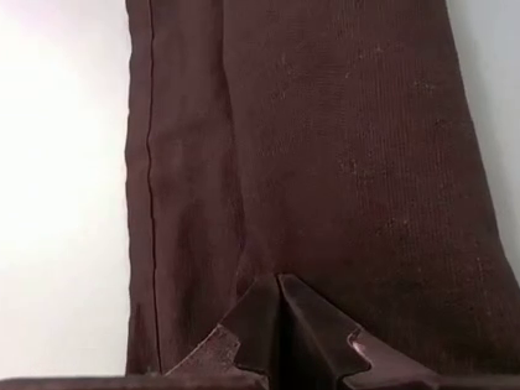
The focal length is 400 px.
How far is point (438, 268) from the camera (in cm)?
9.6
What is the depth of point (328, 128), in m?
0.11
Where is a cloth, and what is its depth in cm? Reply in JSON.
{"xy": [306, 171], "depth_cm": 11.4}
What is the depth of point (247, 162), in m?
0.12
